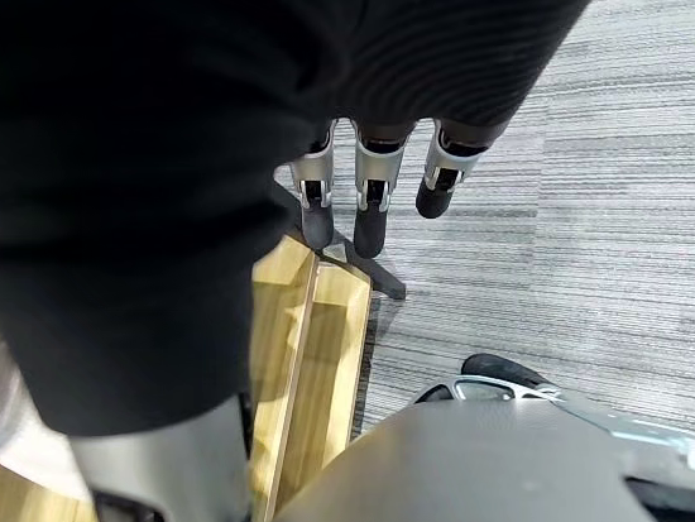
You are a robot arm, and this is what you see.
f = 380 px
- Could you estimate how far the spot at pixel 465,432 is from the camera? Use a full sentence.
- In camera coordinates, the spot at pixel 465,432 has a depth of 11.4 centimetres.
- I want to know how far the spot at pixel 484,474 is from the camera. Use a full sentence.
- The camera sees the spot at pixel 484,474 at a depth of 9.3 centimetres.
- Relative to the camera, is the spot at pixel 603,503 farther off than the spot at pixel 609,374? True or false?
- false
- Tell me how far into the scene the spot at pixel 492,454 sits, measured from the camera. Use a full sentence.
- From the lens, the spot at pixel 492,454 is about 10.4 centimetres away.
